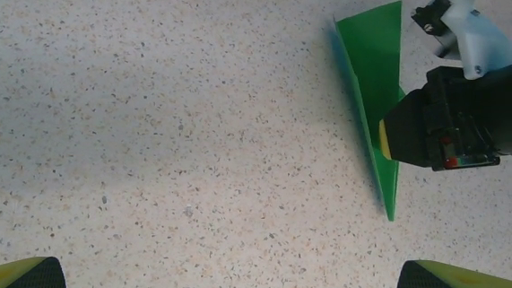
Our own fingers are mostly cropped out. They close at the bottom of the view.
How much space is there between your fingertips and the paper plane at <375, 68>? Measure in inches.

The gap is 12.8 inches.

